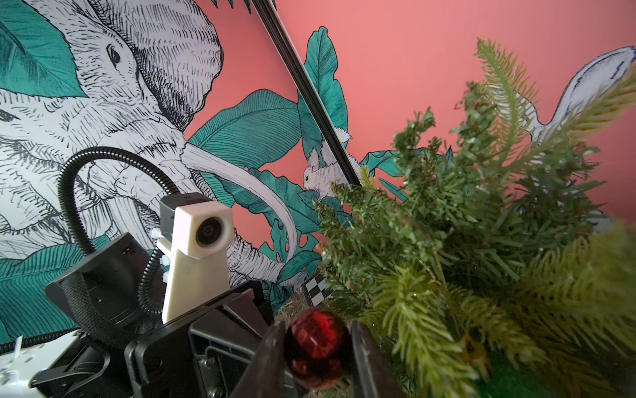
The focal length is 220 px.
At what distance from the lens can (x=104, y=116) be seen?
489mm

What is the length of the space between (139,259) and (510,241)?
267mm

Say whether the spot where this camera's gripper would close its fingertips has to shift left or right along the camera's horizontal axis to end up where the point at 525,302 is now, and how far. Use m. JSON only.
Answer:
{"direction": "right", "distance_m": 0.100}

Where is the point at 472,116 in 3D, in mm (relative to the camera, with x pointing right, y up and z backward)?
(72, 38, -101)

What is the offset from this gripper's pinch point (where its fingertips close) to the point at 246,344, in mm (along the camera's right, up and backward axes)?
(-41, -26, -35)

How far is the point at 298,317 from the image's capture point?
0.087 metres

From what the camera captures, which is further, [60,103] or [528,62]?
[60,103]

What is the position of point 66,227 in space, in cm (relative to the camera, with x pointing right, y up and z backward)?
(-54.0, -4.6, -48.2)

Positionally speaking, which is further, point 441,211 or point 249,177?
point 249,177

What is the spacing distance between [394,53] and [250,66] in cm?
39.1

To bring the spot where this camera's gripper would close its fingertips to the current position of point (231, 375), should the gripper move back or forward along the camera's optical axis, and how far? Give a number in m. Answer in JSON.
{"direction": "forward", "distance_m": 0.035}

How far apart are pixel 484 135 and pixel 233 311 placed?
17.3cm

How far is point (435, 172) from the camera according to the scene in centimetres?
12.7

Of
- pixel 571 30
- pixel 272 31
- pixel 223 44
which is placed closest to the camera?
pixel 571 30

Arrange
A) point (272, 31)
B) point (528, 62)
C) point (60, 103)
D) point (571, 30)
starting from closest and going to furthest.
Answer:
point (571, 30) < point (528, 62) < point (60, 103) < point (272, 31)

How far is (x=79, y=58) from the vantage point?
0.461 meters

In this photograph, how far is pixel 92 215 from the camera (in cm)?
50.1

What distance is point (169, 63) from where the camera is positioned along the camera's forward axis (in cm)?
53.7

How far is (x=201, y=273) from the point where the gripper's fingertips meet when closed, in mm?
96

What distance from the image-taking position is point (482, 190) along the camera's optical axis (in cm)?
10.8

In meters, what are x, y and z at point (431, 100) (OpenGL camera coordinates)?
(0.247, 0.205, -0.471)

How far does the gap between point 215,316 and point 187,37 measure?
657mm

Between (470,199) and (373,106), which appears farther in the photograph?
(373,106)

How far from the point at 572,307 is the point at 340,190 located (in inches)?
4.71

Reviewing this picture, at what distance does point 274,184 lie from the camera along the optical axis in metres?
0.700

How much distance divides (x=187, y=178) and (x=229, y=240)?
51.5 centimetres

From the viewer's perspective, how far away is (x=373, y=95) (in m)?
0.570
